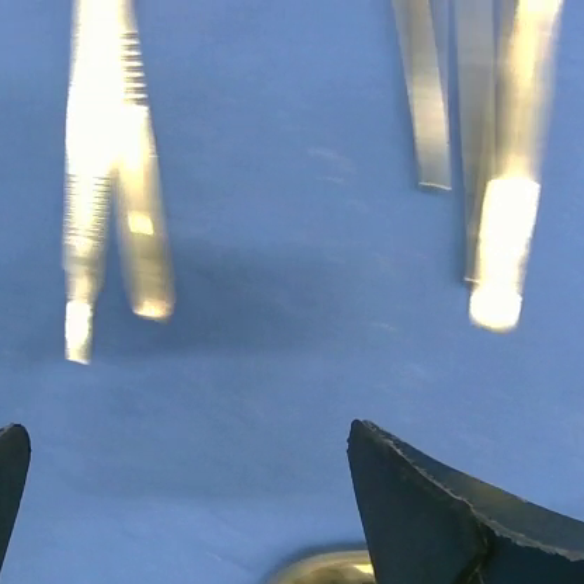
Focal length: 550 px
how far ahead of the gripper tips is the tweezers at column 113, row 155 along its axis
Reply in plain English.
The forward offset of the tweezers at column 113, row 155 from the gripper's fingertips along the approach axis is 8.3 centimetres.
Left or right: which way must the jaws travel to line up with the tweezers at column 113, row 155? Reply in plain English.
From the hand's current position, the tweezers at column 113, row 155 is to the left.
